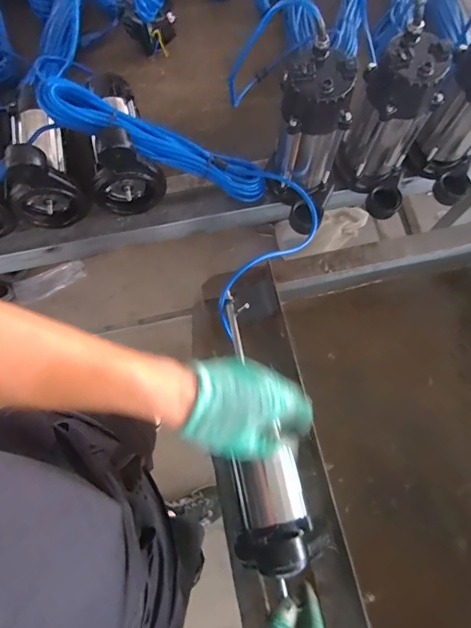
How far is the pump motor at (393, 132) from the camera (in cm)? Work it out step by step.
Opposite edges: (432, 33), (365, 208)
Real size ≈ 28.5 cm
Apparent size = √((432 - 365)² + (208 - 33)²) = 187 px
Focal length ≈ 390 px
Distance = focal length × real size / apparent size = 390 × 28.5 / 187 = 59.4 cm
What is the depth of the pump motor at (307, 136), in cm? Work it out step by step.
Opposite edges: (326, 40), (295, 232)
Real size ≈ 29.8 cm
Apparent size = √((326 - 295)² + (232 - 40)²) = 194 px
Distance = focal length × real size / apparent size = 390 × 29.8 / 194 = 59.9 cm
